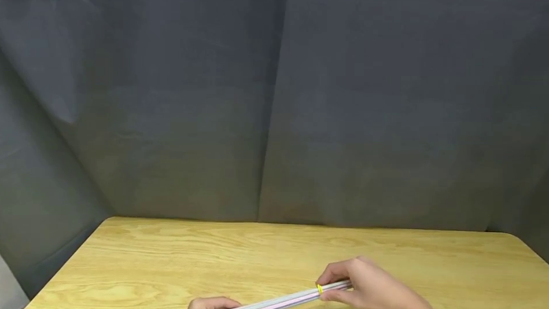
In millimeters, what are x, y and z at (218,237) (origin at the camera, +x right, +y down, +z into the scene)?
(-130, 213, 636)

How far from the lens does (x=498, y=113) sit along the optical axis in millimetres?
534

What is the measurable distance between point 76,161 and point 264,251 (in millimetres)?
443

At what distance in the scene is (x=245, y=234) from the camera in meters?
0.648

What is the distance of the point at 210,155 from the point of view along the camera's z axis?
22.47 inches

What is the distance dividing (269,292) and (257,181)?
24.2cm

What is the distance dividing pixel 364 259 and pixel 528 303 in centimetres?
36.0

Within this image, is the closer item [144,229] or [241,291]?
[241,291]

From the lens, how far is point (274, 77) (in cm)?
46.3

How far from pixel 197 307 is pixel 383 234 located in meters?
0.445

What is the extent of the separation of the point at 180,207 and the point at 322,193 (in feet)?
1.121

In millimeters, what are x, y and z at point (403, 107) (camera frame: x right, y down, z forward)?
(220, -89, 503)

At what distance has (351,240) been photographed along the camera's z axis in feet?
2.064

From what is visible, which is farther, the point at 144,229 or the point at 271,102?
the point at 144,229

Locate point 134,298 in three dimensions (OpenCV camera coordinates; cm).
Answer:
(-25.2, 28.8, 48.0)

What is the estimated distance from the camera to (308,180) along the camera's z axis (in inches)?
23.09

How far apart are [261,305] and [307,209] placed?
0.284 meters

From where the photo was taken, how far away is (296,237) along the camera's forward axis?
2.084 feet

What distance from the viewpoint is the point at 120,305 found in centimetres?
46.8

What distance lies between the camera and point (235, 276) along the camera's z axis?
52.8 centimetres
